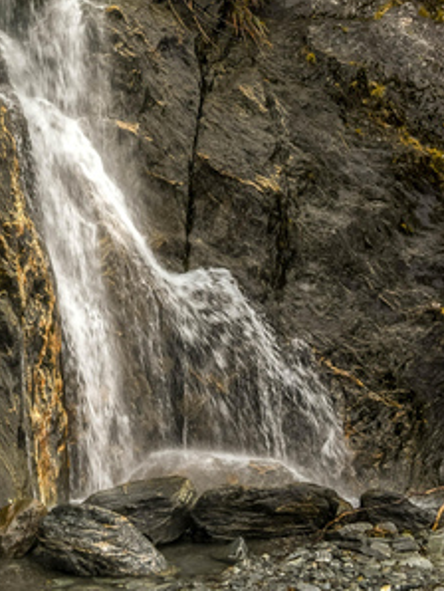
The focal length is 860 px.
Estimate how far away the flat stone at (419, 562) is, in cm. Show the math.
Edge pixels: (402, 561), (433, 567)
Real span ~ 29.0 cm
Span in the image = sqrt((433 - 402)**2 + (567 - 561)**2) = 32 px
Depth = focal length * real span / span in the image = 860 * 29.0 / 32 = 779.4 cm
